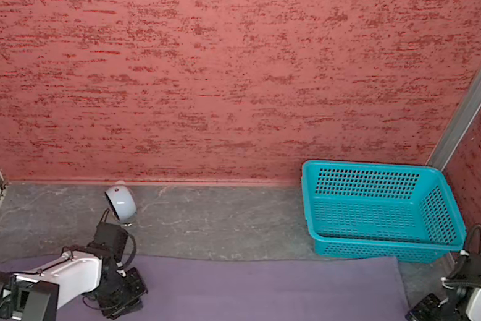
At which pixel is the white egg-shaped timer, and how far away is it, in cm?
(120, 198), 109.5 cm
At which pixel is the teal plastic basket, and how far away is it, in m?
(400, 213), 1.179 m
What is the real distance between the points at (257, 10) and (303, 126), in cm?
32.7
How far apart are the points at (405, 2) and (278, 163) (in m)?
0.466
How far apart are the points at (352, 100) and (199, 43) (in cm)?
39.3
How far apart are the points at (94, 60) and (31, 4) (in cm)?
15.8
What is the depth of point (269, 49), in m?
0.961
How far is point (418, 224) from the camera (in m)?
1.152
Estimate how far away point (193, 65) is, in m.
0.986
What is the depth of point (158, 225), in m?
1.154
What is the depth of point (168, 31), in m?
0.924
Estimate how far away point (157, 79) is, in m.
1.014
